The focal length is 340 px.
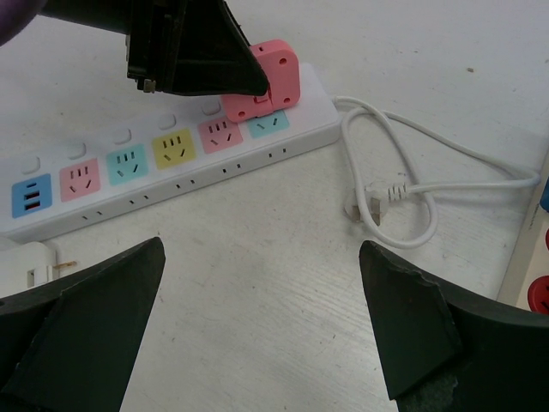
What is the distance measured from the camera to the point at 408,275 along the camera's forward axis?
101 mm

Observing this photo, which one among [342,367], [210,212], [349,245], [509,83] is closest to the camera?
[342,367]

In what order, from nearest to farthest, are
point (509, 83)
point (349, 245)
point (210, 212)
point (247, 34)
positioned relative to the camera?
1. point (349, 245)
2. point (210, 212)
3. point (509, 83)
4. point (247, 34)

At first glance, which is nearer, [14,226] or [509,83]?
[14,226]

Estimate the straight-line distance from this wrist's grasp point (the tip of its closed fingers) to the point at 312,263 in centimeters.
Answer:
12.7

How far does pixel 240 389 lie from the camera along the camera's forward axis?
23.8cm

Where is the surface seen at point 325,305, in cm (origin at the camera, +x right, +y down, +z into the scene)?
(3.8, 7.2, 25.5)

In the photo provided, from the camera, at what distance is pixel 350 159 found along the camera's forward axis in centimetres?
29.4

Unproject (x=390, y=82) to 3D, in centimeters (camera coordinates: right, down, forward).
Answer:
(11.6, -12.8, 33.3)

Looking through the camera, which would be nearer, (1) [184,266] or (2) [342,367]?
(2) [342,367]

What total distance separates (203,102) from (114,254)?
0.509ft

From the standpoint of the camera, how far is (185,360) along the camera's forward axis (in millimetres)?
249

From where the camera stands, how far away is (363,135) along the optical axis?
312mm

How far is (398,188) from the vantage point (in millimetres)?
271

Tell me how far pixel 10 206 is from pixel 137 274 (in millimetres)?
235

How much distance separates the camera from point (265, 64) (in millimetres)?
252

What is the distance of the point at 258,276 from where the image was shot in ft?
0.881

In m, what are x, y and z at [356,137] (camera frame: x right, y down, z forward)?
(0.076, -0.068, 0.311)

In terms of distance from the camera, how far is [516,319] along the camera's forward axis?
0.215 feet

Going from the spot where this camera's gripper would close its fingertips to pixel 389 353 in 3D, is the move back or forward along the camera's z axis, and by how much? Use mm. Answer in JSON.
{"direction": "back", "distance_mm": 35}

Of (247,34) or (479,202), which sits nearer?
(479,202)

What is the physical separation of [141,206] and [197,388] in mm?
157

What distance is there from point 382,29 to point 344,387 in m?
0.353

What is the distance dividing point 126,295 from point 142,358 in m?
0.169

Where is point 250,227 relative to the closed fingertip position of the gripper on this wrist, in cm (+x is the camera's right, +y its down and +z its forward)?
(-1.5, -0.2, 13.6)

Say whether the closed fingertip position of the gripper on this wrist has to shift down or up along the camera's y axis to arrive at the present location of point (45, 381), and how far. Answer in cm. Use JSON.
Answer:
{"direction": "down", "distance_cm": 2.2}

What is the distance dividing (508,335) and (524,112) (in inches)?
13.11
